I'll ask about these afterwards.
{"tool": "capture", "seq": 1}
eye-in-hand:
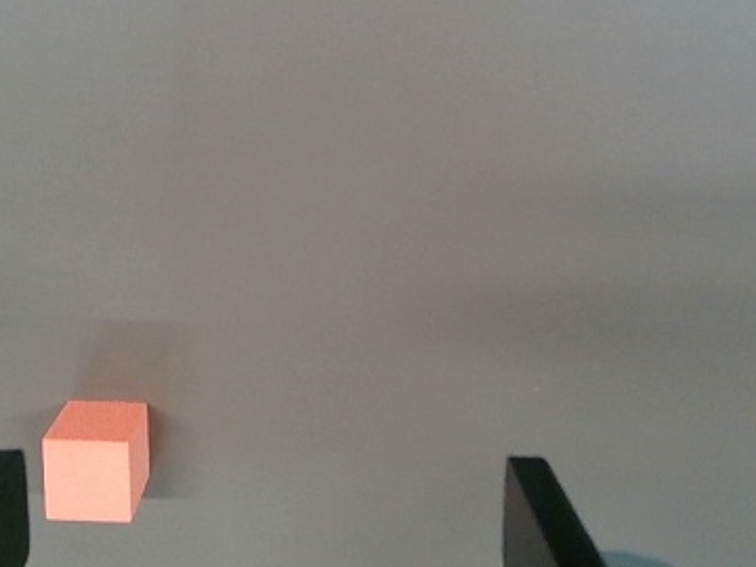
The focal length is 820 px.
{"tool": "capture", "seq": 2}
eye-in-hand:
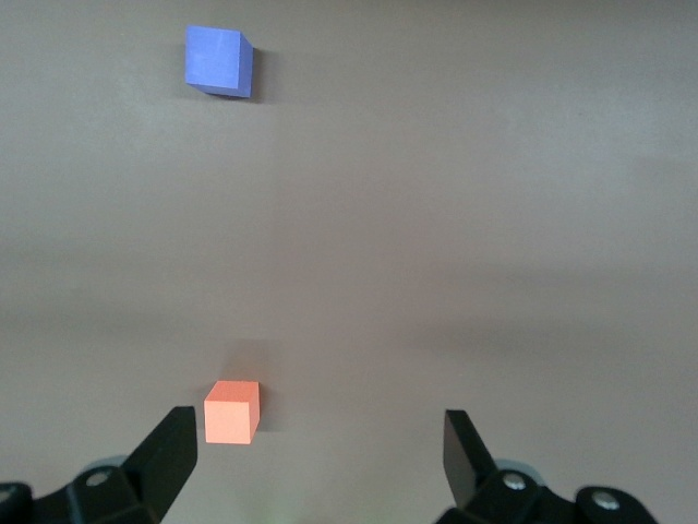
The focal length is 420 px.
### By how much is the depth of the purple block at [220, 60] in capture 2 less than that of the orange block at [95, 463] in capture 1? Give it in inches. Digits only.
3.9

